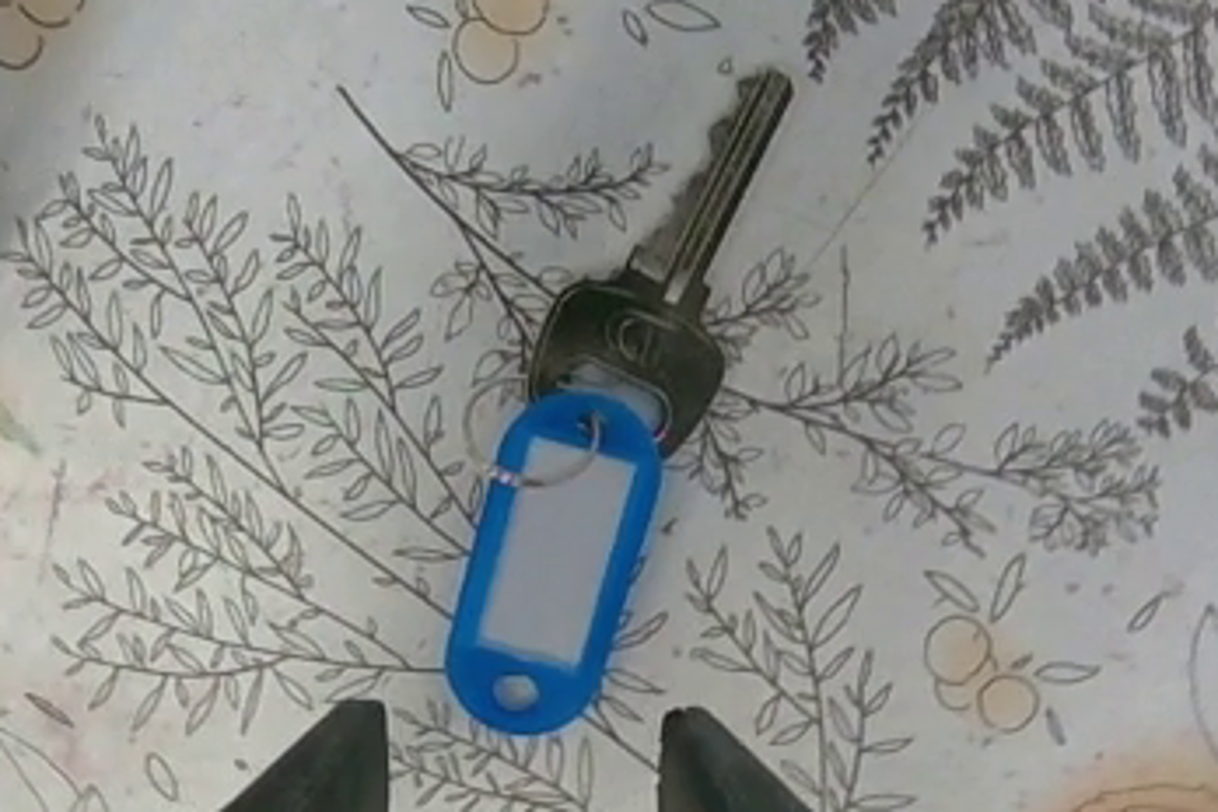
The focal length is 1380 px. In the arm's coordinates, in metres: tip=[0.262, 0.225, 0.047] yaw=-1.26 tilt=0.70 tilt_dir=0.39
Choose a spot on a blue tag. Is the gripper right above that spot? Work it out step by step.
Blue tag: at (558, 551)
Going straight down, the gripper lands at: (544, 651)
Gap right in the image ~ 0.001 m
Gap up in the image ~ 0.014 m
Image right, in the arm's axes = (cos(yaw), sin(yaw)) = (cos(-1.26), sin(-1.26)) = (0.306, -0.952)
Image up, in the arm's axes = (-sin(yaw), cos(yaw)) = (0.952, 0.306)
Move = gap right * image right + gap up * image up = 0.001 * (0.306, -0.952) + 0.014 * (0.952, 0.306) = (0.014, 0.003) m
Goal = tip + move = (0.262, 0.225) + (0.014, 0.003) = (0.276, 0.228) m
Length of the move = sqrt(0.014**2 + 0.003**2) = 0.014 m
Lined up (within 0.02 m)? 0.014 < 0.02, so yes
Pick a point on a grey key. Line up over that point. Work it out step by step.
Grey key: at (628, 323)
Going straight down, the gripper lands at: (544, 651)
Gap right in the image ~ 0.011 m
Gap up in the image ~ 0.044 m
Image right, in the arm's axes = (cos(yaw), sin(yaw)) = (cos(-1.26), sin(-1.26)) = (0.306, -0.952)
Image up, in the arm's axes = (-sin(yaw), cos(yaw)) = (0.952, 0.306)
Move = gap right * image right + gap up * image up = 0.011 * (0.306, -0.952) + 0.044 * (0.952, 0.306) = (0.045, 0.003) m
Goal = tip + move = (0.262, 0.225) + (0.045, 0.003) = (0.307, 0.228) m
Length of the move = sqrt(0.045**2 + 0.003**2) = 0.045 m
Lined up before moving (within 0.02 m)? 0.045 >= 0.02, so no
